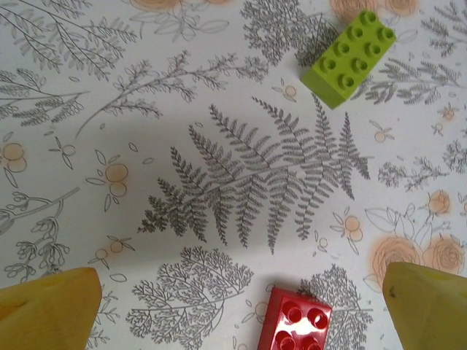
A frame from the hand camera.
<question>How much is the width of the green brick @ (349,57) (centimeters)? No need to be exact. Format: JSON</question>
<answer>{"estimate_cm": 3}</answer>
<question>How much does the green brick @ (349,57) measure along its longest side (centimeters)? No need to be exact. Format: JSON</question>
<answer>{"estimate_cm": 7}</answer>
<question>What's the depth to the red brick @ (293,321) (centimeters)? No need to be exact. Format: JSON</question>
<answer>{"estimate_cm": 16}</answer>
<question>I want to know how far the green brick @ (349,57) is from the camera. (Unit: centimeters) No need to be exact. Format: JSON</question>
<answer>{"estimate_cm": 19}</answer>
<question>Please give distance of the green brick @ (349,57) from the red brick @ (293,321). (Unit: centimeters) No need to be exact. Format: JSON</question>
<answer>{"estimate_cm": 17}</answer>
